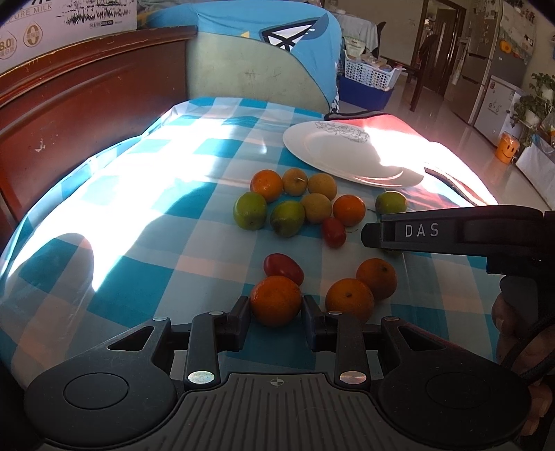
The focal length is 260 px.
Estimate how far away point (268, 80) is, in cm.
46.2
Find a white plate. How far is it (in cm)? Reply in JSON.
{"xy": [340, 149], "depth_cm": 35.1}
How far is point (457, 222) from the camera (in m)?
0.09
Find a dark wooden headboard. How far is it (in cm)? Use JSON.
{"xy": [82, 98], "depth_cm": 21.3}
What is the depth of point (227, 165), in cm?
29.8
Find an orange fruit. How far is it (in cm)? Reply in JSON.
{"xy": [276, 298], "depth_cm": 14.1}
